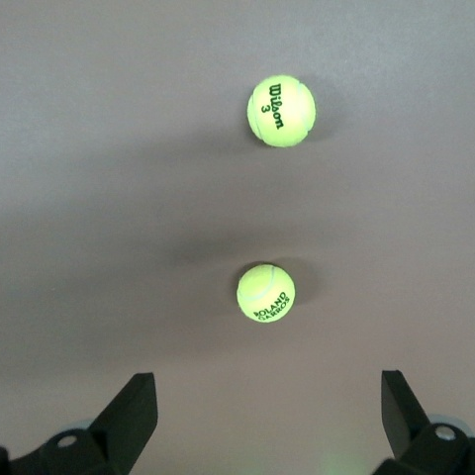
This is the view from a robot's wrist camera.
gripper approach distance the yellow-green tennis ball located at (282, 108) (centimetres) ... 22
wrist-cam TCP alignment to the yellow-green tennis ball located at (282, 108) (centimetres; positive means right and up) ... 0, 16
